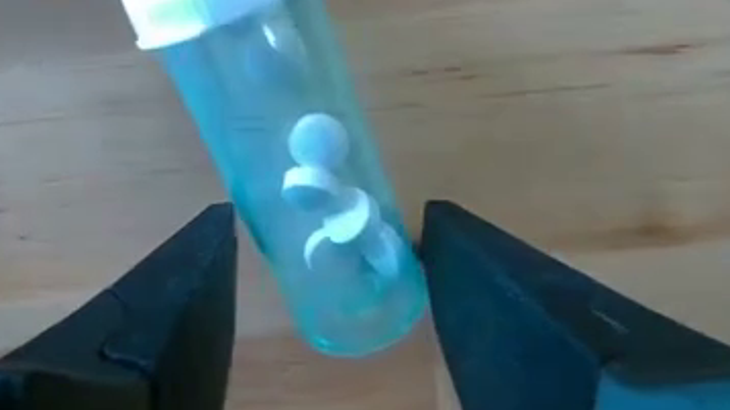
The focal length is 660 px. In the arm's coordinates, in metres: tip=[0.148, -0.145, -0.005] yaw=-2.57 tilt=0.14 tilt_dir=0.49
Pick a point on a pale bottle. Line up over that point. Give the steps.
Pale bottle: pixel (286, 145)
Spot straight below the gripper: (342, 228)
Gap right in the picture ≈ -0.008 m
Gap up in the picture ≈ 0.019 m
Picture right, in the arm's axes = (cos(yaw), sin(yaw)) = (cos(-2.57), sin(-2.57)) = (-0.841, -0.541)
Picture up, in the arm's axes = (-sin(yaw), cos(yaw)) = (0.541, -0.841)
Move = gap right × picture right + gap up × picture up = -0.008 × (-0.841, -0.541) + 0.019 × (0.541, -0.841) = (0.017, -0.012) m
Goal = tip + move = (0.148, -0.145) + (0.017, -0.012) = (0.165, -0.157) m
Length of the move = √(0.017² + (-0.012)²) = 0.021 m
Lined up before moving (within 0.02 m)? 0.021 ≥ 0.02, so no
